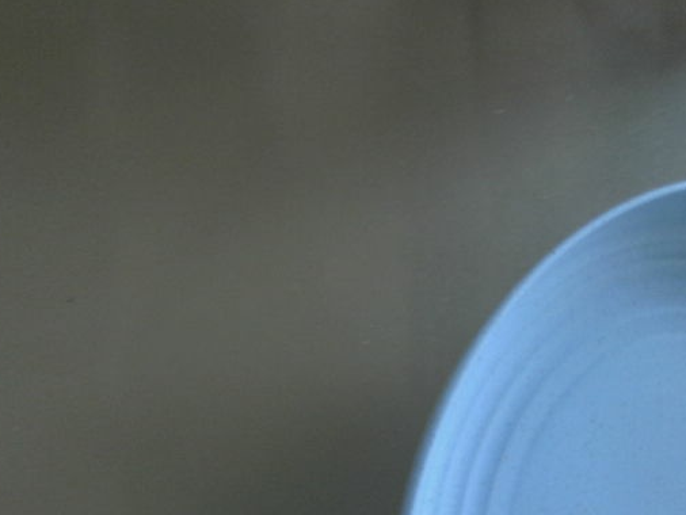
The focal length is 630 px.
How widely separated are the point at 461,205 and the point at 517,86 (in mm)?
73

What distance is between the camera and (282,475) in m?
0.265

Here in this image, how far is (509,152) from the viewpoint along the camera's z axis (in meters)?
0.320

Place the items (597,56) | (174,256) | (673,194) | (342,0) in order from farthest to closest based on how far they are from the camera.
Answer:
(597,56)
(342,0)
(174,256)
(673,194)

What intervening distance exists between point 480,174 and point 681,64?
14.9 centimetres

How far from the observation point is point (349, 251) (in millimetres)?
290

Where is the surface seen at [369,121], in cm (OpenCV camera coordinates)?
(1.3, -6.5, 30.3)

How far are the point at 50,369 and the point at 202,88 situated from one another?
0.444 ft

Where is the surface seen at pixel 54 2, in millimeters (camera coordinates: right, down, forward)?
(-123, -109, 274)

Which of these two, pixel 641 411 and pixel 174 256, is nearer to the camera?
pixel 641 411

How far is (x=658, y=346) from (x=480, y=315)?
111 millimetres

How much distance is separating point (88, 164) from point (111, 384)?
9.2 centimetres

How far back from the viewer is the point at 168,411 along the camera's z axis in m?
0.256

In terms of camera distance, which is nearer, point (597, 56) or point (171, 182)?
point (171, 182)

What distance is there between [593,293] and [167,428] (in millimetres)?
172

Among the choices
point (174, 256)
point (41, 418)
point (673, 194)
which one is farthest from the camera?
point (174, 256)

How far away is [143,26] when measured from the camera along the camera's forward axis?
0.925ft

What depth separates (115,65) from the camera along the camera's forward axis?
0.907 ft

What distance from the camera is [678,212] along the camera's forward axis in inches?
7.16

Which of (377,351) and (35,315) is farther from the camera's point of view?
(377,351)

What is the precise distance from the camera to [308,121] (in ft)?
0.968

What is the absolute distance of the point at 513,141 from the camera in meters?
0.322

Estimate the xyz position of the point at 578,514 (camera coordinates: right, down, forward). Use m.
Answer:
(0.070, 0.077, 0.185)
